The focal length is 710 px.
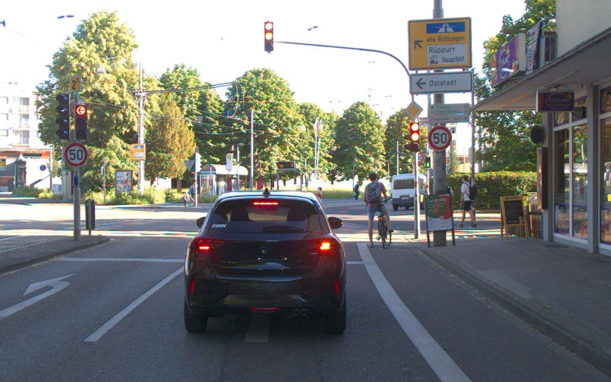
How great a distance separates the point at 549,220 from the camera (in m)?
16.9

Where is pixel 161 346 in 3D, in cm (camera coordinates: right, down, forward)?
(-139, 143, 678)

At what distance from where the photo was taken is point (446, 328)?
305 inches

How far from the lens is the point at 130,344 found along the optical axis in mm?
6772

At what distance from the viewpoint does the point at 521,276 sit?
35.3ft

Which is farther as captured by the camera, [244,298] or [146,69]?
[146,69]

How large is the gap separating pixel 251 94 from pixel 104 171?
66.4 feet

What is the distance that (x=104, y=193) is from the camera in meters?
60.8

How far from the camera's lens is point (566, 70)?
1217 centimetres

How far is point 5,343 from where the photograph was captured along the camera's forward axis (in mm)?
6701

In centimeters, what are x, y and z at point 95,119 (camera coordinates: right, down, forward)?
(-1797, -580, 5985)

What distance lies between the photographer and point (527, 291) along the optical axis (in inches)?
375

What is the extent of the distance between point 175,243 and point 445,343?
39.7 feet

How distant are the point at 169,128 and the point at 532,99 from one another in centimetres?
4845

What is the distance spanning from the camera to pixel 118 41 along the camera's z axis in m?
61.0

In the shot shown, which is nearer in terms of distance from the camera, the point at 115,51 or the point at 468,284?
the point at 468,284

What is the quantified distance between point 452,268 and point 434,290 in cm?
263

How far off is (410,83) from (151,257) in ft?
24.4

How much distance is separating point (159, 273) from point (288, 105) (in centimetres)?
6515

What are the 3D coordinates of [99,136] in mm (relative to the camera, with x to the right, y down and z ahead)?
(-17654, -4454, 60119)

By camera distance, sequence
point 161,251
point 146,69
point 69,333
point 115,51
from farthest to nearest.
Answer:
point 146,69 → point 115,51 → point 161,251 → point 69,333

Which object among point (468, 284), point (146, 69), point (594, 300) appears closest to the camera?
point (594, 300)

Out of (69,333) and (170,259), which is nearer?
(69,333)
